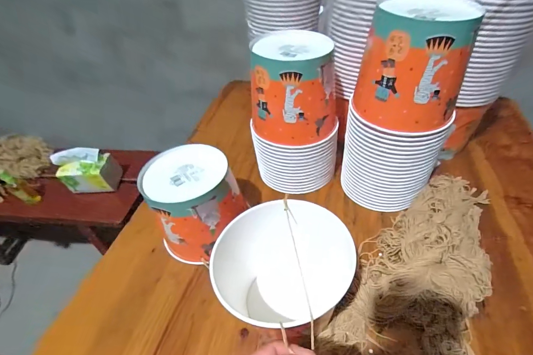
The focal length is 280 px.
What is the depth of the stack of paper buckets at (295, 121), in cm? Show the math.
Opposite edges: (294, 29), (294, 194)
Real span ≈ 30.6 cm
Span in pixels = 194 - 29 = 165 px
Depth = focal length × real span / span in pixels = 280 × 30.6 / 165 = 51.9 cm
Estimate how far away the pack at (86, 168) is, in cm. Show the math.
Opposite edges: (55, 174), (122, 172)
Real span ≈ 21.3 cm
Span in pixels = √((122 - 55)² + (174 - 172)²) = 67 px
Depth = focal length × real span / span in pixels = 280 × 21.3 / 67 = 89.0 cm
